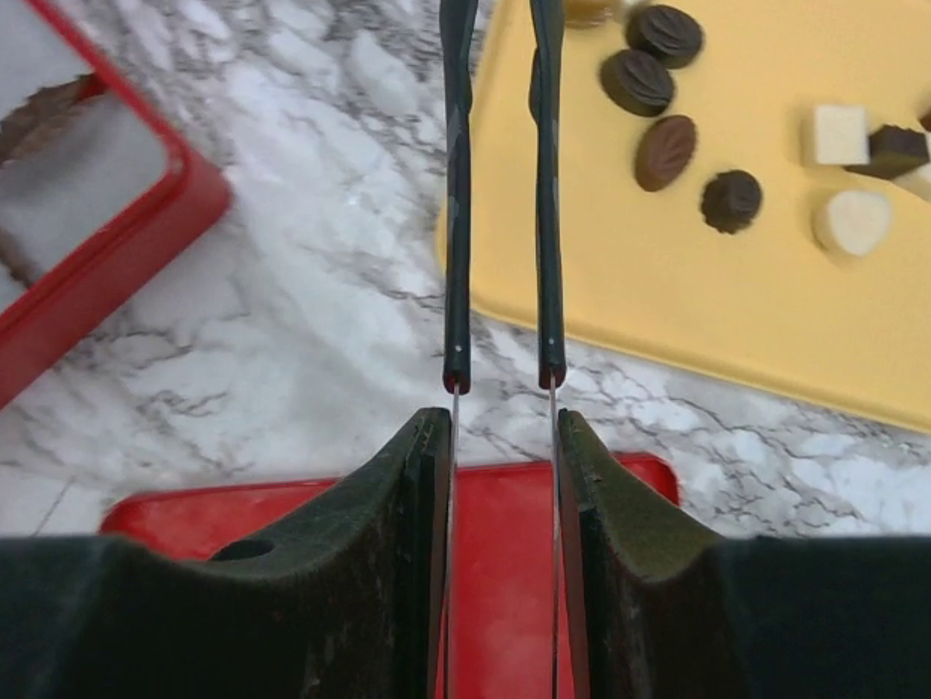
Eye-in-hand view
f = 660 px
With x increasing rightward, is the step dx from the image centre to the yellow tray seen at 884,337 positive?
yes
Which border of the frame, right or left, lies nearest the yellow tray seen at 884,337?
right
